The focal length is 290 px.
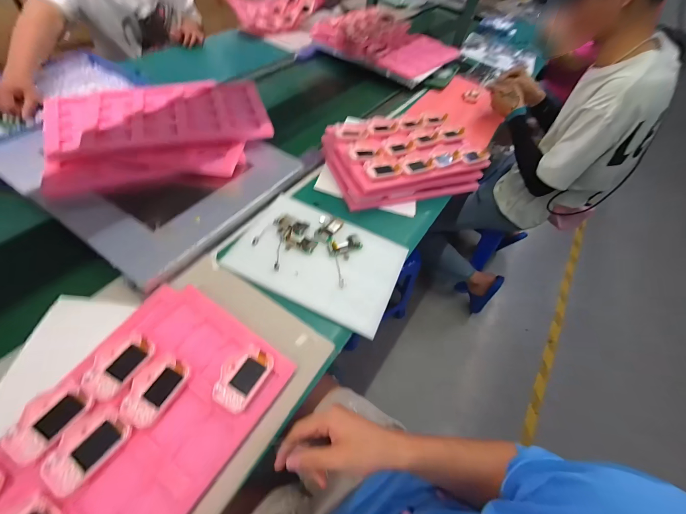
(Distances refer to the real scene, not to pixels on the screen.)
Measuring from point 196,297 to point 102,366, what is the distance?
147 millimetres

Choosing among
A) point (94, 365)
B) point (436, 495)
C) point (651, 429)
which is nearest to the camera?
point (94, 365)

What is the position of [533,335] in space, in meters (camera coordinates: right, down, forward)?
(0.860, 0.357, 1.310)

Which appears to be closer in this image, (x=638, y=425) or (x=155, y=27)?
(x=638, y=425)

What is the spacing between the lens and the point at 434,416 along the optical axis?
4.045 feet

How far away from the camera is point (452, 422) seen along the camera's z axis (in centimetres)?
120.7

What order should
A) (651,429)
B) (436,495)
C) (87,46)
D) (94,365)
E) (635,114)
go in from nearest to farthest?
(94,365), (436,495), (635,114), (651,429), (87,46)

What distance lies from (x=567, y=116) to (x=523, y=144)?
0.436 ft

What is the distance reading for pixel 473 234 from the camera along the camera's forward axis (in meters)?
1.533

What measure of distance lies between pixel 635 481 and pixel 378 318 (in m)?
0.347

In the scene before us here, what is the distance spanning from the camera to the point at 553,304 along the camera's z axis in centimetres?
136.6

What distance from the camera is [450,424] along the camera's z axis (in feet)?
3.956

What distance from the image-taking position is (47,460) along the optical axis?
12.99 inches

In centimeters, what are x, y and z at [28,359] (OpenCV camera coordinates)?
(-45.1, 14.7, 41.6)

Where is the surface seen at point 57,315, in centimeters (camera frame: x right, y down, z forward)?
(-43.8, 9.0, 44.5)

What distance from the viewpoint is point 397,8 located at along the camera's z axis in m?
1.603

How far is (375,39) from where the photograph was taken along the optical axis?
1.099 metres

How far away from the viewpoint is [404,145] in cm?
72.0

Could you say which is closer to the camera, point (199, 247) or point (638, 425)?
point (199, 247)

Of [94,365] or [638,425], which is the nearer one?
[94,365]

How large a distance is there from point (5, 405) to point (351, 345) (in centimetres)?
82.5

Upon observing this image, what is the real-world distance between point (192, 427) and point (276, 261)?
28.3 cm

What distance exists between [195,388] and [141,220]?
0.313m
